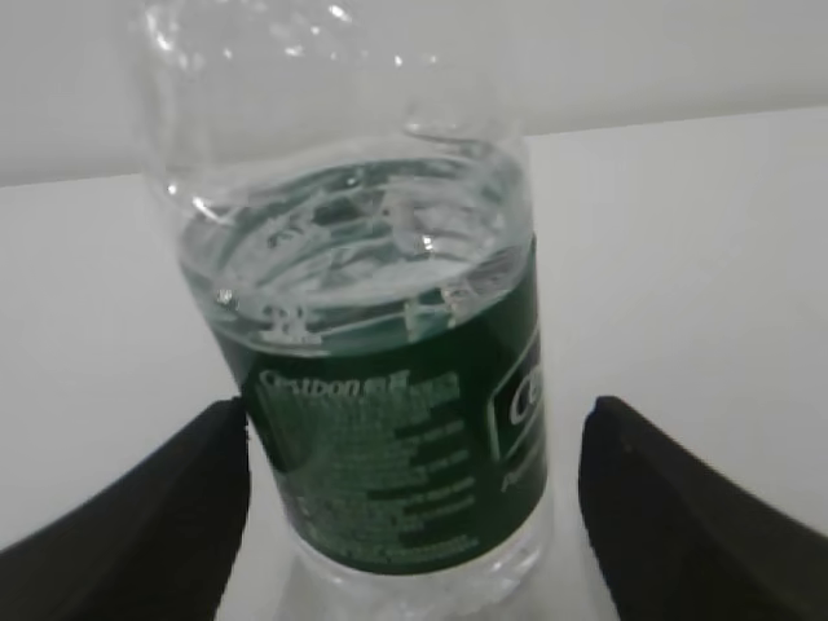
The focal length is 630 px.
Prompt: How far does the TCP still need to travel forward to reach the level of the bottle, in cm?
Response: 23.9 centimeters.

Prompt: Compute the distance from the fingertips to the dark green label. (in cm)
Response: 2.0 centimeters.

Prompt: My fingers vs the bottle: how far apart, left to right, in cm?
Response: Left by 3.5 centimeters.

